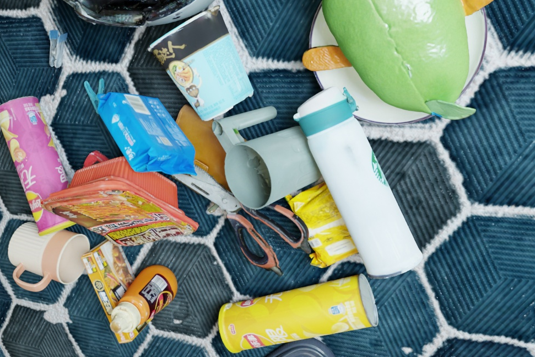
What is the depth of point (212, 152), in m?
0.710
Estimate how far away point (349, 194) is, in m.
0.559
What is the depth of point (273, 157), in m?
0.600
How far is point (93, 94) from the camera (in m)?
0.772
